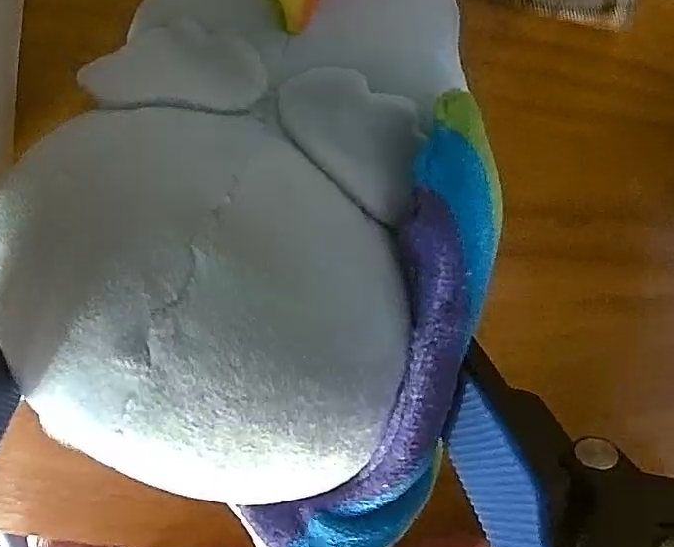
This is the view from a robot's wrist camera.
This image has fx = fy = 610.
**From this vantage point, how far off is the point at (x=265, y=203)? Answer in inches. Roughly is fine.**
3 inches

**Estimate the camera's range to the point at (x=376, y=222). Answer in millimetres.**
94 millimetres

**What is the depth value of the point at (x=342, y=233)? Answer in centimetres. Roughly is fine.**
9 centimetres

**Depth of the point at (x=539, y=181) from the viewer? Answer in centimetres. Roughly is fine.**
19 centimetres

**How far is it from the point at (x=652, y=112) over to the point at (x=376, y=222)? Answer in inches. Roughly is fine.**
6 inches

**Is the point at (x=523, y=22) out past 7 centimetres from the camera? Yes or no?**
yes

